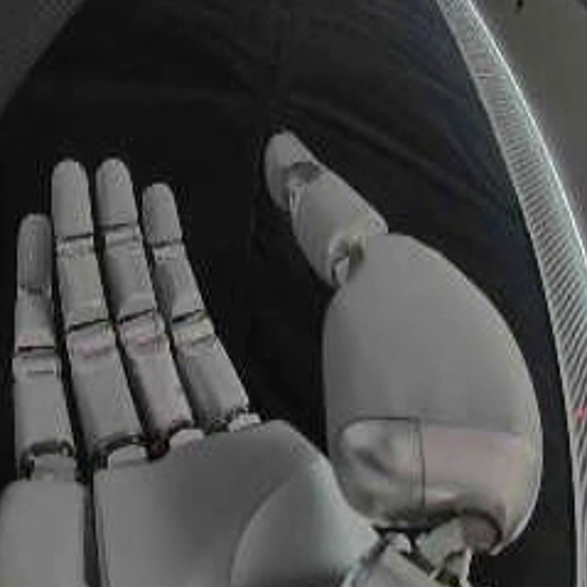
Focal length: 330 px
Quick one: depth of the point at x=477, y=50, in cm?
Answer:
Close to 167.4 cm.
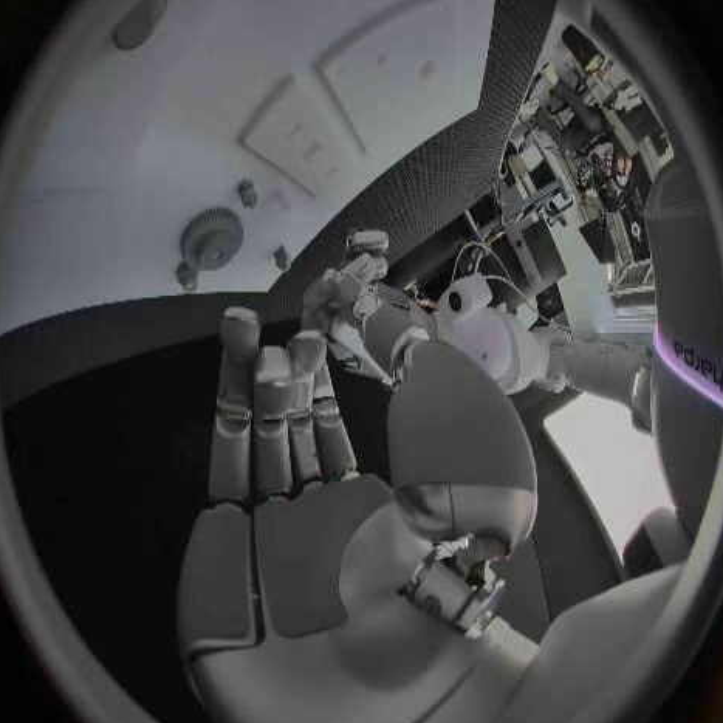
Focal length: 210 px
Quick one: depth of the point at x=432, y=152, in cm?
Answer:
Close to 23.0 cm.
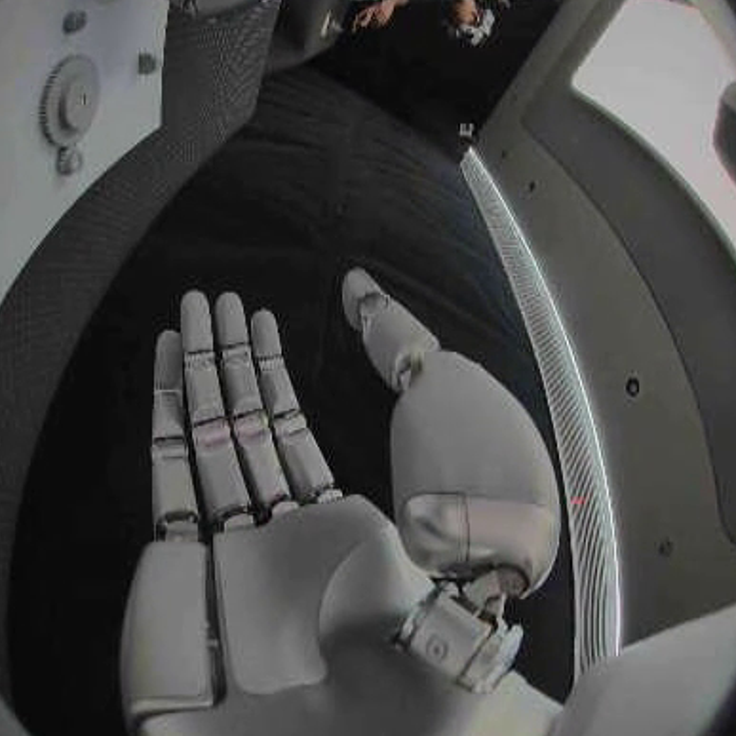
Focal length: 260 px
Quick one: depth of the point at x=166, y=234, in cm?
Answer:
Close to 66.3 cm.
